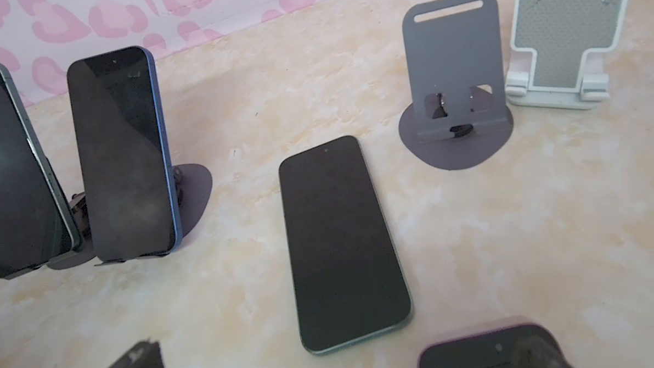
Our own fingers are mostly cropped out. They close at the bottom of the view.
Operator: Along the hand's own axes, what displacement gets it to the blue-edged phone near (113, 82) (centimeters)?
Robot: Left by 16.4 centimeters, up by 0.6 centimeters, forward by 21.0 centimeters
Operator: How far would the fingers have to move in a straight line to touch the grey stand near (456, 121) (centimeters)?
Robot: ~18.7 centimeters
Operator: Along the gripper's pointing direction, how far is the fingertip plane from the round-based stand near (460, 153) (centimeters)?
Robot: ~18.6 centimeters
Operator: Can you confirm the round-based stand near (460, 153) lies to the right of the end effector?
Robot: Yes
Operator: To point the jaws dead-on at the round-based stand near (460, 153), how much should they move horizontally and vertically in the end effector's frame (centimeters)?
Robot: Right by 9.8 centimeters, down by 4.0 centimeters
